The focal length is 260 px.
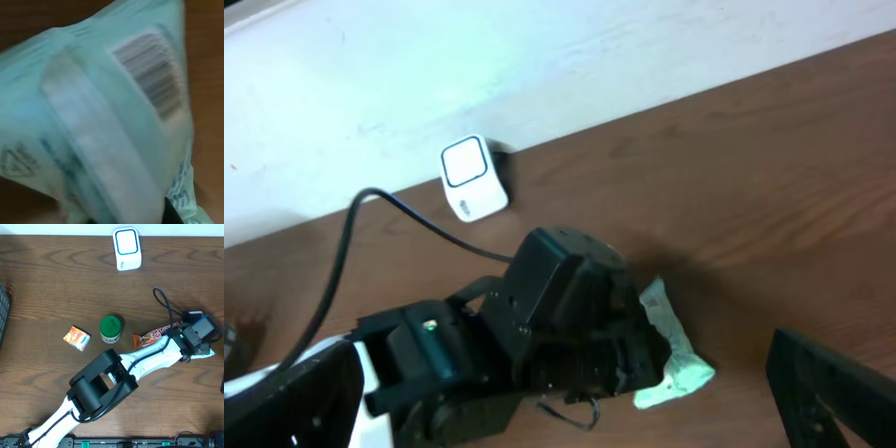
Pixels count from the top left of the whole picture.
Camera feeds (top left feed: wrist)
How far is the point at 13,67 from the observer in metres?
0.086

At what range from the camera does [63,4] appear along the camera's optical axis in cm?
10.0

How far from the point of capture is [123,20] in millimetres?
101

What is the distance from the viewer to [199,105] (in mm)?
132

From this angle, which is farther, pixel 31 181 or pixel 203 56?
pixel 203 56

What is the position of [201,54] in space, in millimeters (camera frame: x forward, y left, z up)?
(131, -46, 30)

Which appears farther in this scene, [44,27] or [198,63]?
[198,63]

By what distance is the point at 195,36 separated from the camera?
129 millimetres

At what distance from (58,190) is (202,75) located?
9.0 cm

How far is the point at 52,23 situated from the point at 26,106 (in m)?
0.036

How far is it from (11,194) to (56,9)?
7.0 centimetres

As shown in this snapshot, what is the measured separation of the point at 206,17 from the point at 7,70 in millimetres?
101

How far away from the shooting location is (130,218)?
0.254ft

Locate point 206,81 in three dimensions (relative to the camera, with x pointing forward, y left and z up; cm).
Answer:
(13.4, -5.0, 1.6)

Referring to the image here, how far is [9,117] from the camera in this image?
8.3cm

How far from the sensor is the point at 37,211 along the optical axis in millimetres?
99

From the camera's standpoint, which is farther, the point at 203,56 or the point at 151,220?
the point at 203,56

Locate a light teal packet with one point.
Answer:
(87,114)
